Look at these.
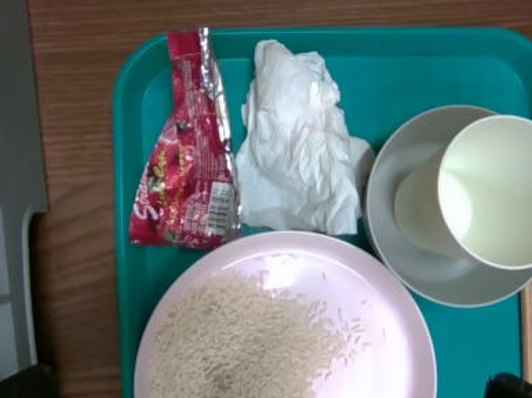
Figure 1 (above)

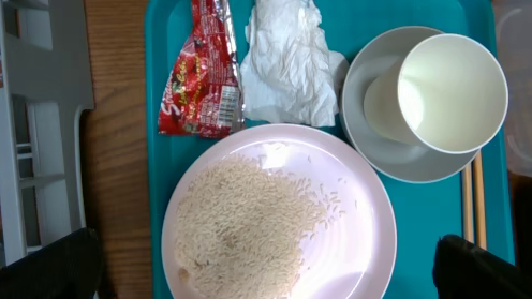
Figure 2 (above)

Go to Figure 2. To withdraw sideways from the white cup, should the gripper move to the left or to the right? Left
